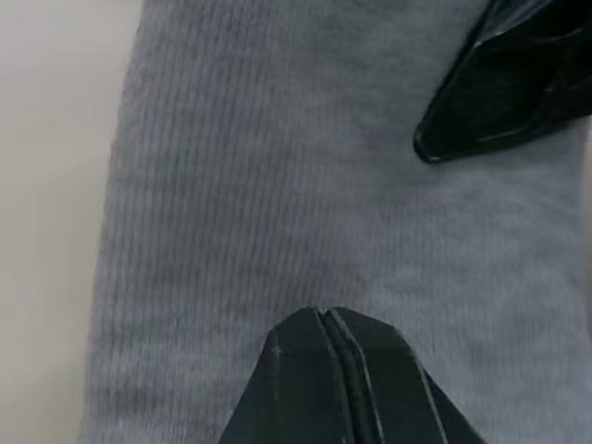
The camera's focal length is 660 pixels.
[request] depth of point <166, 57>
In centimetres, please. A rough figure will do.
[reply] 9
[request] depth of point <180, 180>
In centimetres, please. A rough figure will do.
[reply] 9
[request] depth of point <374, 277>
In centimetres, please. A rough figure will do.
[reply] 11
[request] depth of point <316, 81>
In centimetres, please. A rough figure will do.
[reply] 10
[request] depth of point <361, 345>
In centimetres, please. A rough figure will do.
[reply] 7
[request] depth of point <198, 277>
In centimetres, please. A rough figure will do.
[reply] 9
